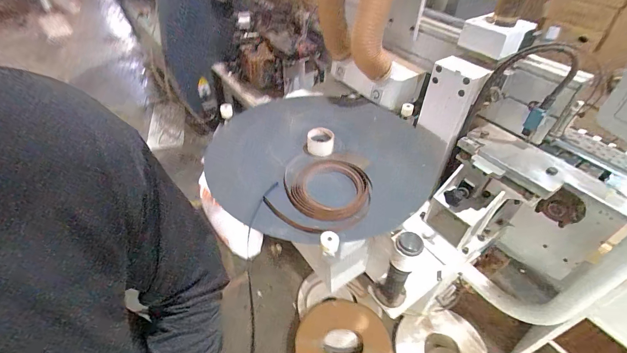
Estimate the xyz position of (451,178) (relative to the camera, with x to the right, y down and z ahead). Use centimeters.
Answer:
(47.4, 0.8, 105.2)

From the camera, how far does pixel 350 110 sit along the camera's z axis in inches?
44.95

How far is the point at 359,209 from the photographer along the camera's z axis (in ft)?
2.567

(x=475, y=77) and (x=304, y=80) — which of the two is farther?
(x=304, y=80)

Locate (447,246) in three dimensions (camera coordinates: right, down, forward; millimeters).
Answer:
(479, 248, 1093)

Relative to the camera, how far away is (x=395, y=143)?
1080mm

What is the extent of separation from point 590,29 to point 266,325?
109.86 inches

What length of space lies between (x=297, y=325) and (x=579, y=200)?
48.18 inches

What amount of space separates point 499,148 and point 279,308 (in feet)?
3.969

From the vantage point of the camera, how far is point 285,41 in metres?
1.684

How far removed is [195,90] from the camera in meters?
2.508

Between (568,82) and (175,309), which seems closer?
(175,309)

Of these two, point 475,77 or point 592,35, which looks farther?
point 592,35

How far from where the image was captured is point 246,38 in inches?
81.30

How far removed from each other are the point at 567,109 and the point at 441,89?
0.344 meters

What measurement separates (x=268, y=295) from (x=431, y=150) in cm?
108.6

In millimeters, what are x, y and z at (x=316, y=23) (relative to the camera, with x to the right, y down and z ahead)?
(17, -932, 1865)

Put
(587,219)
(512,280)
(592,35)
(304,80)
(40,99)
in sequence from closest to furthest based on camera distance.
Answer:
1. (40,99)
2. (587,219)
3. (512,280)
4. (304,80)
5. (592,35)

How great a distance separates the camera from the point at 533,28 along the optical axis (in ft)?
2.832

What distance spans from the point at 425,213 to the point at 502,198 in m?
0.275

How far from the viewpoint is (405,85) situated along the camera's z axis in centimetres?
112.7

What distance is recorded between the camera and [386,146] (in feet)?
3.542

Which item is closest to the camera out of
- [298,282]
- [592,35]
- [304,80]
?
[298,282]
